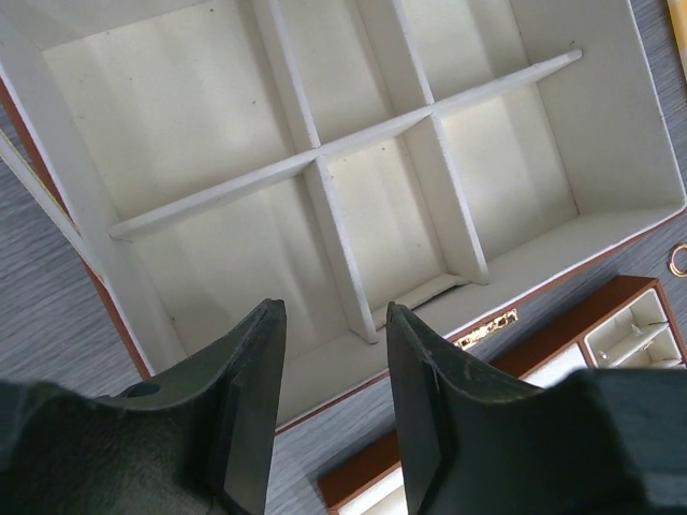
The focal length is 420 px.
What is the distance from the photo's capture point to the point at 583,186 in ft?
0.733

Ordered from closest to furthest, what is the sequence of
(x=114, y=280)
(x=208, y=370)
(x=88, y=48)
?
(x=208, y=370) → (x=114, y=280) → (x=88, y=48)

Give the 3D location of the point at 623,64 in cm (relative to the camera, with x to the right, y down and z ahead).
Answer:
(11.9, -8.3, 17.8)

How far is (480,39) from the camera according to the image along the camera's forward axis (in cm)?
21.6

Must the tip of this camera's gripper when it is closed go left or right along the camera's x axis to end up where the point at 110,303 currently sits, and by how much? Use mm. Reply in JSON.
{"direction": "left", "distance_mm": 68}

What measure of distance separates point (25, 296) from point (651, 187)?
0.913 ft

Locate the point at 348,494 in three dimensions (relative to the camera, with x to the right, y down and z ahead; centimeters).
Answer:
(0.2, 10.9, 19.5)

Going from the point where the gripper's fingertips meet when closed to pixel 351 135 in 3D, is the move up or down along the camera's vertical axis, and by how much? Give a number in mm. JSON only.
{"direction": "up", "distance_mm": 68}

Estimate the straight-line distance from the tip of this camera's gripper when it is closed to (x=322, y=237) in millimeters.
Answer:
57

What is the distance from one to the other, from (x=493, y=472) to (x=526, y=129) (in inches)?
8.28

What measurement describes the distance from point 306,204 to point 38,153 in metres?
0.104

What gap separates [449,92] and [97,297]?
191 mm

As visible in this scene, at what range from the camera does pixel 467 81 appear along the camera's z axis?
0.215 m

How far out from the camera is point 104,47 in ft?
0.563

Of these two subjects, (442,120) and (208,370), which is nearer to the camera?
(208,370)

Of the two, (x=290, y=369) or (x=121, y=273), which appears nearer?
(x=121, y=273)

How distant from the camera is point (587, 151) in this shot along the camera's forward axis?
21.1cm

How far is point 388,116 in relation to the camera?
8.04 inches

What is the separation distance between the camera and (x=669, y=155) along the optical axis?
181 millimetres

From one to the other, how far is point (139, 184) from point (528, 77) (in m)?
0.178

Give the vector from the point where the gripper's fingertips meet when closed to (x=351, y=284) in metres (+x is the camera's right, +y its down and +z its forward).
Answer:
(0.006, -0.008, 0.026)

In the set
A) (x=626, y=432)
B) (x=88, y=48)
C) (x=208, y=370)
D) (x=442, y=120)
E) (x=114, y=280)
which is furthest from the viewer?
(x=442, y=120)

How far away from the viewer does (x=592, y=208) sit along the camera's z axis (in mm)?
224

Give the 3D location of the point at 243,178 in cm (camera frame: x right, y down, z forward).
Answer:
(-3.8, -3.1, 15.9)

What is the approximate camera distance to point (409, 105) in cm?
19.0

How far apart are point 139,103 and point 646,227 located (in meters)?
0.222

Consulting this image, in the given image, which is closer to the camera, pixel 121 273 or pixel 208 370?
pixel 208 370
